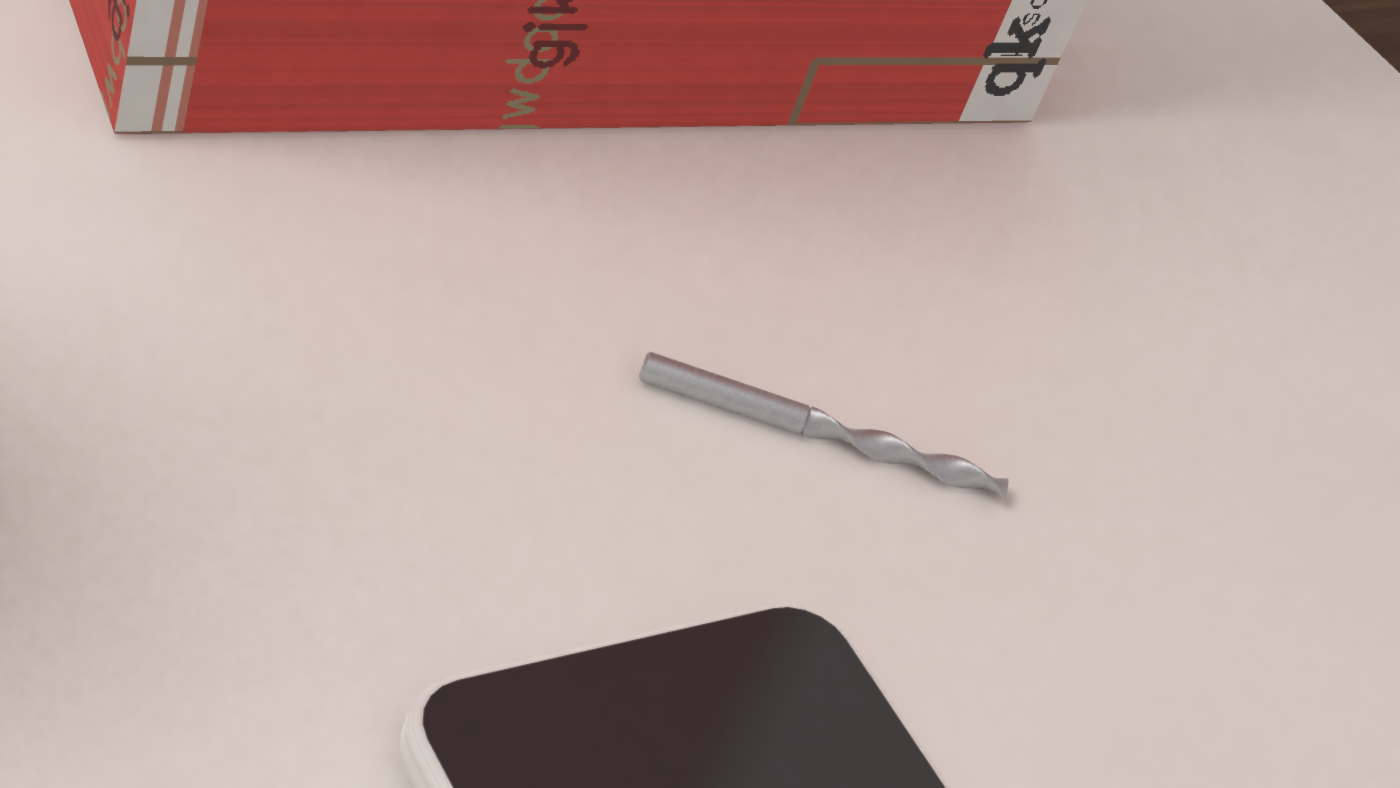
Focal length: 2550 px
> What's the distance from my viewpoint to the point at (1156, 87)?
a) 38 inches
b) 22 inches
b
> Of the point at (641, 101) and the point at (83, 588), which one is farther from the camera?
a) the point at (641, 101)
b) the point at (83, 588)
a
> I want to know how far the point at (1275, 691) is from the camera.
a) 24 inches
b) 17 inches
b
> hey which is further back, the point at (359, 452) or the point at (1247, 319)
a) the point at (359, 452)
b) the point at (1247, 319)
b
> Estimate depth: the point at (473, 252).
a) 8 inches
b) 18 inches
b
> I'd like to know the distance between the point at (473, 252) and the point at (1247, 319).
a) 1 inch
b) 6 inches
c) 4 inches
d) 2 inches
b
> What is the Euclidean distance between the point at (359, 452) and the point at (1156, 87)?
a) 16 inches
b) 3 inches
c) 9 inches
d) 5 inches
c
